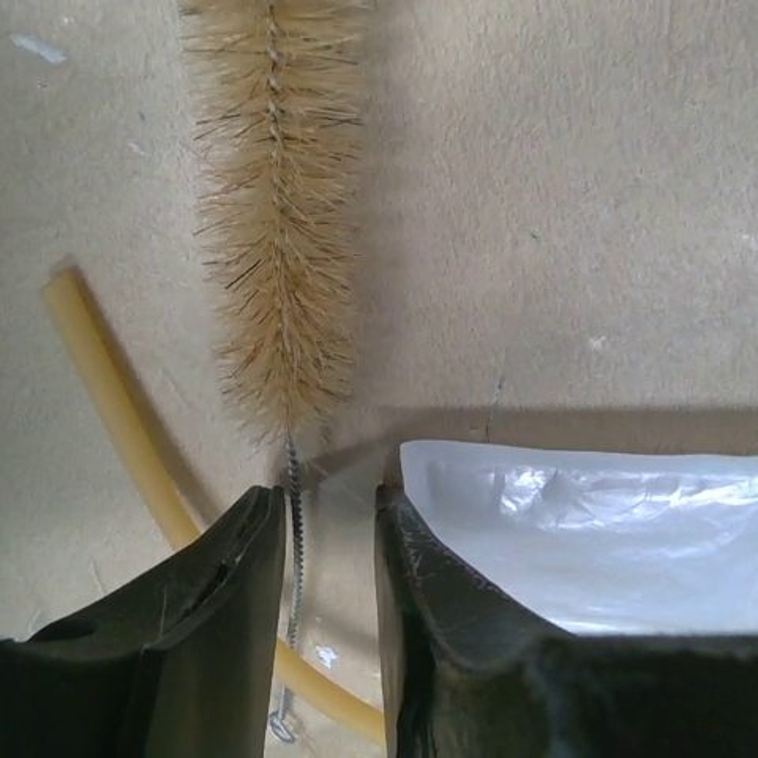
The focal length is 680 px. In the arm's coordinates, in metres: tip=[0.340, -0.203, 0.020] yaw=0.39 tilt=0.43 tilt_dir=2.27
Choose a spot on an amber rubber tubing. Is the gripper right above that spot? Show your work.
Amber rubber tubing: at (318, 690)
Where the gripper would land: (332, 486)
Error right in the picture: about -0.004 m
Error up in the picture: about -0.063 m
Picture right, in the arm's axes = (cos(yaw), sin(yaw)) = (cos(0.39), sin(0.39)) = (0.925, 0.380)
Picture up, in the arm's axes = (-sin(yaw), cos(yaw)) = (-0.380, 0.925)
Move = error right * picture right + error up * picture up = -0.004 * (0.925, 0.380) + (-0.063) * (-0.380, 0.925) = (0.020, -0.060) m
New position = tip + move = (0.340, -0.203) + (0.020, -0.060) = (0.360, -0.263) m
Distance to move = sqrt(0.020^2 + (-0.060)^2) = 0.063 m
Lined up (within 0.02 m)? 0.063 >= 0.02, so no
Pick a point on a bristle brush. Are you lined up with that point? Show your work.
Bristle brush: at (267, 46)
Where the gripper would land: (332, 486)
Error right in the picture: about -0.009 m
Error up in the picture: about 0.088 m
Picture right, in the arm's axes = (cos(yaw), sin(yaw)) = (cos(0.39), sin(0.39)) = (0.925, 0.380)
Picture up, in the arm's axes = (-sin(yaw), cos(yaw)) = (-0.380, 0.925)
Move = error right * picture right + error up * picture up = -0.009 * (0.925, 0.380) + 0.088 * (-0.380, 0.925) = (-0.042, 0.078) m
New position = tip + move = (0.340, -0.203) + (-0.042, 0.078) = (0.298, -0.125) m
Distance to move = sqrt((-0.042)^2 + 0.078^2) = 0.089 m
Lined up (within 0.02 m)? 0.089 >= 0.02, so no
